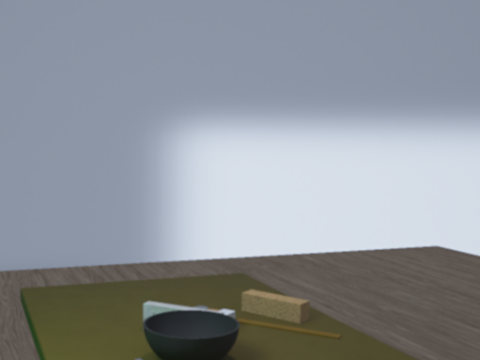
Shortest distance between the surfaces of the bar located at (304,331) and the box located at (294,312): 34 millimetres
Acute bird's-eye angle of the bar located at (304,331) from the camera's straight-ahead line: 67°
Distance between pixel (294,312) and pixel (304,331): 62 millimetres
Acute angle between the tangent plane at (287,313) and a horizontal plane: 90°
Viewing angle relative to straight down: 86°
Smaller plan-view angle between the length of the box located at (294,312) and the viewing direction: 56°
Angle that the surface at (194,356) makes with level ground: 61°
